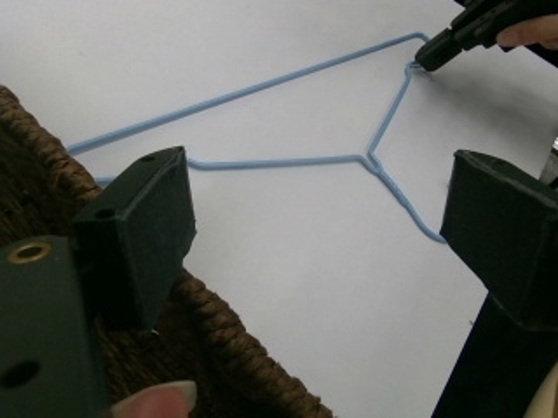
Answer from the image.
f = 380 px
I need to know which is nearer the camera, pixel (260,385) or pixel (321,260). pixel (260,385)
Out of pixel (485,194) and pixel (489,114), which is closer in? pixel (485,194)
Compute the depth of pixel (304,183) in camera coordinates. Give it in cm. around 28.3cm
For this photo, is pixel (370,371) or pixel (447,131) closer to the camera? pixel (370,371)
